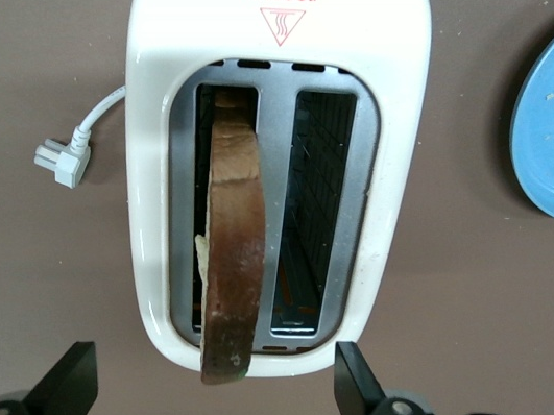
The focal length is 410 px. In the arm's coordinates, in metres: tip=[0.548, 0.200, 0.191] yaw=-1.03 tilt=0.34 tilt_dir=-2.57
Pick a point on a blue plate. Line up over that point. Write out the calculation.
Blue plate: at (542, 132)
Going straight down, the gripper lands at: (217, 350)
Error right in the image ~ 0.258 m
Error up in the image ~ 0.032 m
Image right, in the arm's axes = (cos(yaw), sin(yaw)) = (cos(-1.03), sin(-1.03)) = (0.515, -0.857)
Image up, in the arm's axes = (-sin(yaw), cos(yaw)) = (0.857, 0.515)
Move = error right * image right + error up * image up = 0.258 * (0.515, -0.857) + 0.032 * (0.857, 0.515) = (0.160, -0.205) m
Target = tip + move = (0.548, 0.200) + (0.160, -0.205) = (0.708, -0.005) m
Distance to move = sqrt(0.160**2 + (-0.205)**2) = 0.260 m
Lined up before the move (within 0.02 m)? 0.260 >= 0.02, so no
